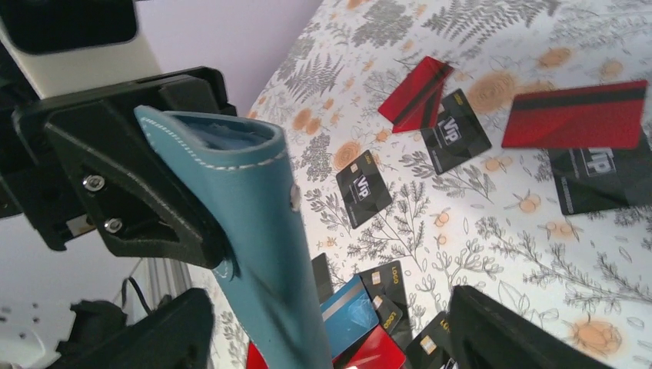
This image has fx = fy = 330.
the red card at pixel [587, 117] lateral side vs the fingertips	right
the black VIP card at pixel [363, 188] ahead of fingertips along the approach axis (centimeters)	26.3
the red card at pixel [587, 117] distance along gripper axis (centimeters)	17.6
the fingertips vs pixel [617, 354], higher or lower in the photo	higher
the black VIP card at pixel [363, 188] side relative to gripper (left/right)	right
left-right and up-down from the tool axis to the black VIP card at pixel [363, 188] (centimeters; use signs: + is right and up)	[3.1, -8.8]
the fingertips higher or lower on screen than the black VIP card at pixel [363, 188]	lower
